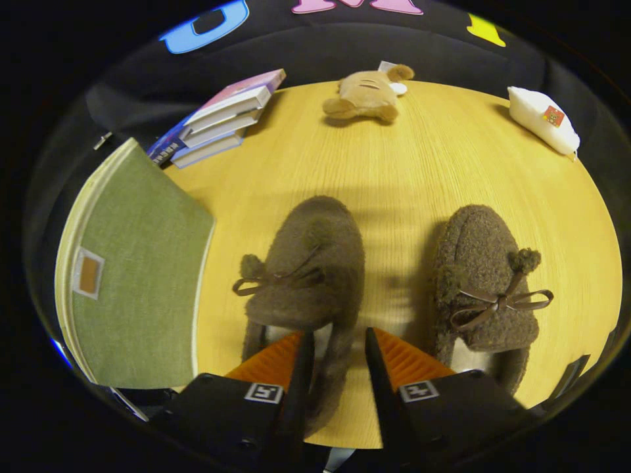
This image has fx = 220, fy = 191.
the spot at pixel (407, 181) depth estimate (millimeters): 229
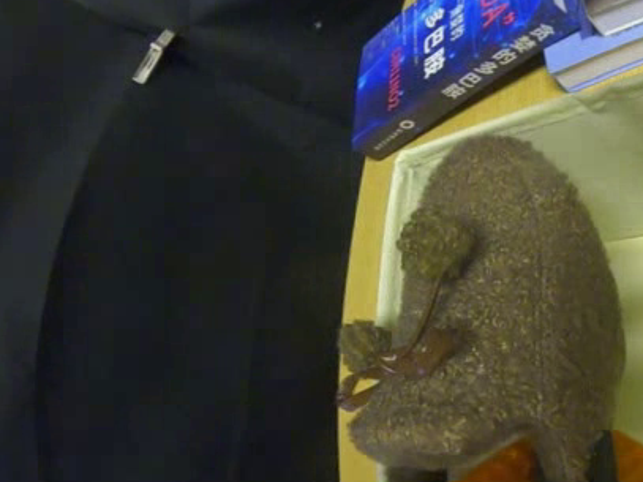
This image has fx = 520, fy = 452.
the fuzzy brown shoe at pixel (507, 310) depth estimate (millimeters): 132
